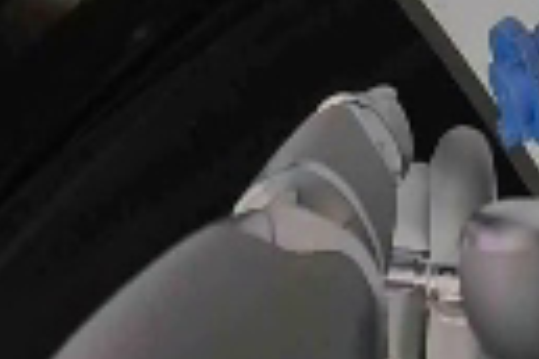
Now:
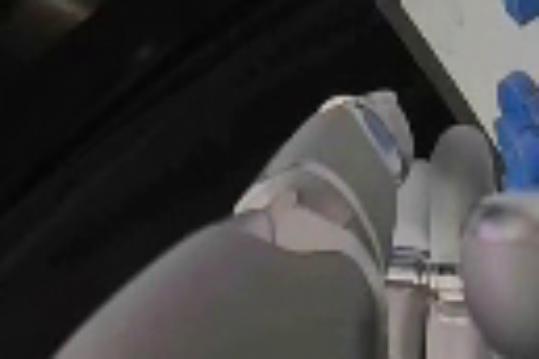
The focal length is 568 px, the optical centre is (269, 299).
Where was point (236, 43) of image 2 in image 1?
[232, 17]
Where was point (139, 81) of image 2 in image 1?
[138, 59]
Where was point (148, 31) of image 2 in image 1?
[144, 9]
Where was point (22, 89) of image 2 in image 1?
[22, 75]
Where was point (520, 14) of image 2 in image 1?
out of view
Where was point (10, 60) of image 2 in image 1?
[8, 46]
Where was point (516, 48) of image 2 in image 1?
out of view
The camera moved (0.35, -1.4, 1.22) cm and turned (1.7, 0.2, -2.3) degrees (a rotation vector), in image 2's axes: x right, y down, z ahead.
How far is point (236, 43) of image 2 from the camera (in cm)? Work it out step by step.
Match in image 1: (232, 17)
Lens distortion: too large to triangulate
Estimated depth ~ 80.4 cm
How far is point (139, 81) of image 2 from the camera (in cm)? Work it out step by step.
Match in image 1: (138, 59)
Lens distortion: too large to triangulate
Estimated depth ~ 91.2 cm
